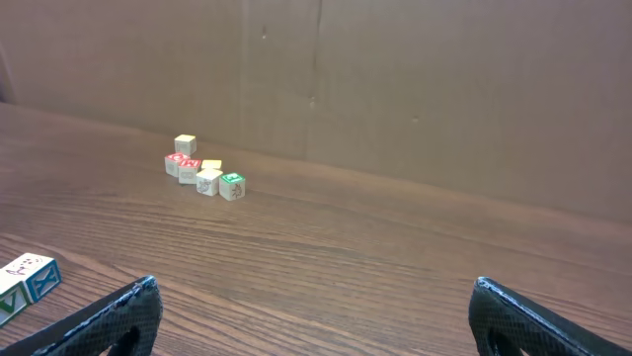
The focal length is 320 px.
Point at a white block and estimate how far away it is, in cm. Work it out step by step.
Location: (231, 181)
Endpoints: (232, 173), (232, 200)
Apparent span = 200 − 173 = 27 px
Actual span ≈ 4.0 cm
Distance = focal length × actual span ÷ apparent span = 320 × 4.0 ÷ 27 = 47.4 cm
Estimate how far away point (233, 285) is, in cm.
33.7
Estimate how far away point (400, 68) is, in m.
0.54
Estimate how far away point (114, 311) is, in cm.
7.3
